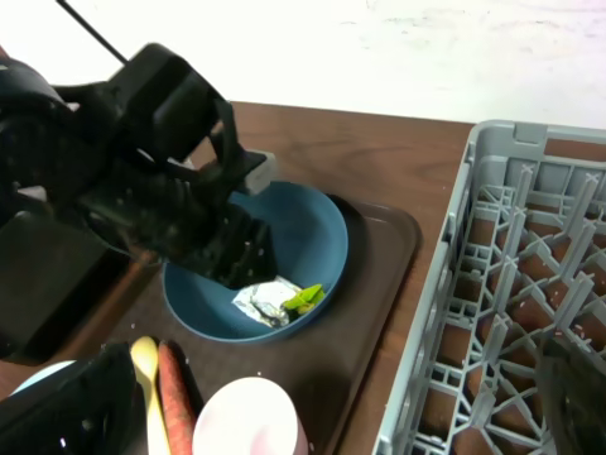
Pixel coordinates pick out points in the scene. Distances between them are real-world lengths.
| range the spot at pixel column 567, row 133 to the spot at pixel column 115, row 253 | 517 millimetres |
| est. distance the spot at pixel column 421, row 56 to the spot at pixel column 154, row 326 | 457 millimetres |
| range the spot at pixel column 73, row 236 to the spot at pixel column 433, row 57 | 542 millimetres |
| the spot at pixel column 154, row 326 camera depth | 464 millimetres |
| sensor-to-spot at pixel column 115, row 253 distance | 516 millimetres |
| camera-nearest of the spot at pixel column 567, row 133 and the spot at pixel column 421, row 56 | The spot at pixel column 567, row 133 |
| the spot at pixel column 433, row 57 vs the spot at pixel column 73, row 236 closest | The spot at pixel column 433, row 57 |
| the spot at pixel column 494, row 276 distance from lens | 394 millimetres |
